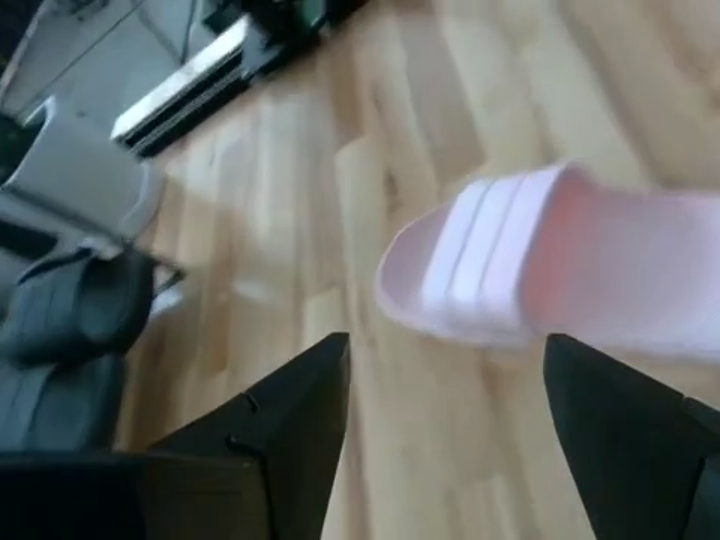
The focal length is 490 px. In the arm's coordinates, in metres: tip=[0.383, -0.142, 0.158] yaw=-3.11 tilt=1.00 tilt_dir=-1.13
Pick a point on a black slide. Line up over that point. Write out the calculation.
Black slide: at (47, 405)
Where the gripper would land: (621, 467)
Gap right in the picture: about -0.382 m
Gap up in the picture: about 0.058 m
Picture right, in the arm's axes = (cos(yaw), sin(yaw)) = (cos(-3.11), sin(-3.11)) = (-1.000, -0.032)
Picture up, in the arm's axes = (-sin(yaw), cos(yaw)) = (0.032, -1.000)
Move = gap right * picture right + gap up * picture up = -0.382 * (-1.000, -0.032) + 0.058 * (0.032, -1.000) = (0.384, -0.046) m
Target = tip + move = (0.383, -0.142) + (0.384, -0.046) = (0.767, -0.188) m
Length of the move = sqrt(0.384^2 + (-0.046)^2) = 0.387 m
Lined up before moving (within 0.02 m)? 0.387 >= 0.02, so no
